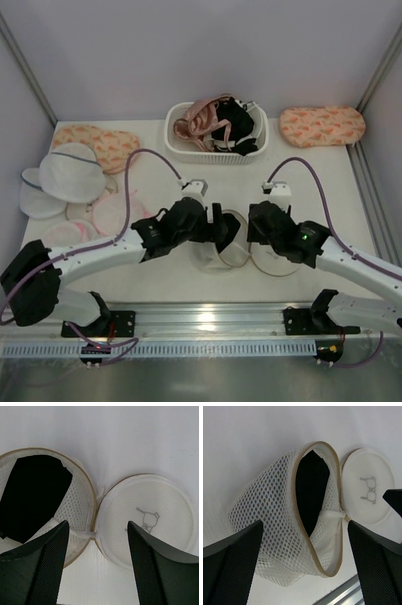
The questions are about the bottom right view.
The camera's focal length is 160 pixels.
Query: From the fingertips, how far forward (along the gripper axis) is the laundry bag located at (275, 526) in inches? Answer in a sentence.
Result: Along the gripper's pointing direction, the laundry bag located at (275, 526) lies ahead of the fingertips by 0.4 in.
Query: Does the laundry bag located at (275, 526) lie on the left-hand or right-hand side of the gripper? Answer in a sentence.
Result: To line up with the laundry bag located at (275, 526), the gripper must shift left.
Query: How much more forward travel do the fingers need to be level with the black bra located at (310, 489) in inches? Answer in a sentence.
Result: The along-axis distance from the fingertips to the black bra located at (310, 489) works out to 2.9 in.
